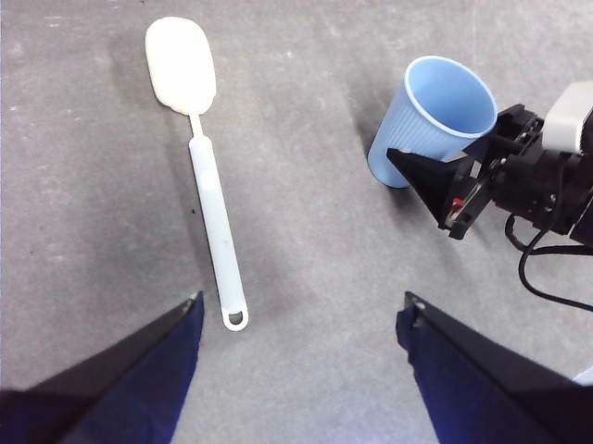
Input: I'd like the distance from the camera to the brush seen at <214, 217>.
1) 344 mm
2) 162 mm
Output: 1
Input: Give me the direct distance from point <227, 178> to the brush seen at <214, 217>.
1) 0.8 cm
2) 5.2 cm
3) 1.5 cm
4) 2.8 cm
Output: 2
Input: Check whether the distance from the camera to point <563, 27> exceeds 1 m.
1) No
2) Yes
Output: 1
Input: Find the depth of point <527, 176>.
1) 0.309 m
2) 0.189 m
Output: 1
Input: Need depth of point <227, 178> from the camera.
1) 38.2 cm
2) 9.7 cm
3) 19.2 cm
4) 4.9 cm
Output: 1
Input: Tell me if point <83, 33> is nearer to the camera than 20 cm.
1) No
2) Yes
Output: 1
